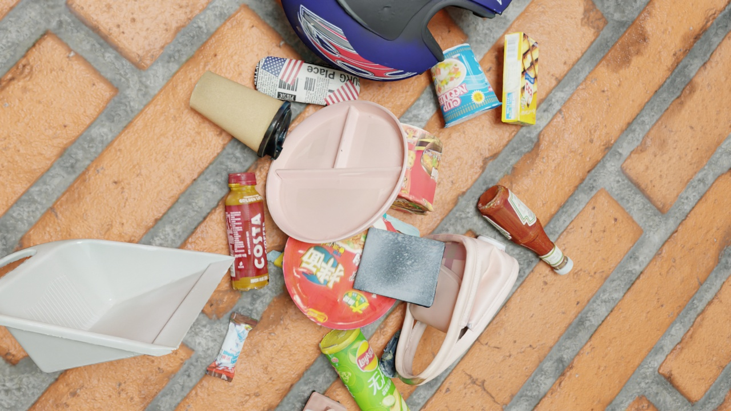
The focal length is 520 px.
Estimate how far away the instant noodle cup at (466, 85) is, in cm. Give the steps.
Endpoints: (446, 49), (475, 116)
Physical size ≈ 11.7 cm
Apparent size = sqrt((475 - 446)^2 + (116 - 49)^2) = 73 px
Depth = focal length * physical size / apparent size = 520 * 11.7 / 73 = 83.3 cm
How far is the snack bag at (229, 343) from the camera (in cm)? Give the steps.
Endpoints: (245, 315), (218, 377)
Physical size ≈ 10.5 cm
Apparent size = sqrt((245 - 218)^2 + (377 - 315)^2) = 68 px
Depth = focal length * physical size / apparent size = 520 * 10.5 / 68 = 80.3 cm
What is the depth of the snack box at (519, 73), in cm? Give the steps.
Endpoints: (522, 32), (519, 124)
Physical size ≈ 15.2 cm
Apparent size = sqrt((522 - 519)^2 + (124 - 32)^2) = 92 px
Depth = focal length * physical size / apparent size = 520 * 15.2 / 92 = 85.9 cm
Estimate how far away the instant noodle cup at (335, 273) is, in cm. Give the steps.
Endpoints: (291, 299), (395, 299)
Physical size ≈ 16.0 cm
Apparent size = 395 - 291 = 104 px
Depth = focal length * physical size / apparent size = 520 * 16.0 / 104 = 80.0 cm
